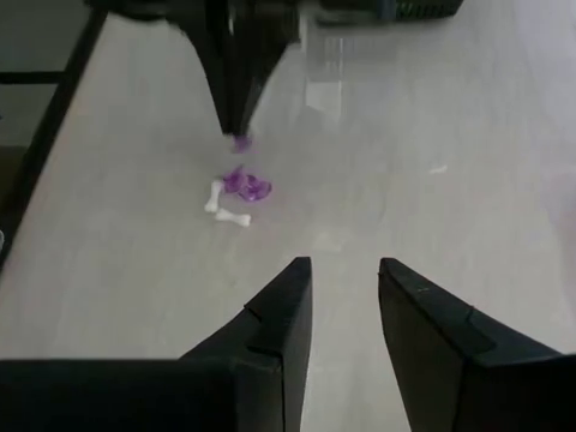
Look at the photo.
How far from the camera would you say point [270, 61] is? Approx. 26 cm.
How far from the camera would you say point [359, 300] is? Approx. 24 cm.
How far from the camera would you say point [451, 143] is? Approx. 29 cm.
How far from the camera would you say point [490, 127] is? Approx. 29 cm.
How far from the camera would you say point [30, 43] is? Approx. 182 cm.
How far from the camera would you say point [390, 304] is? Approx. 9 cm.
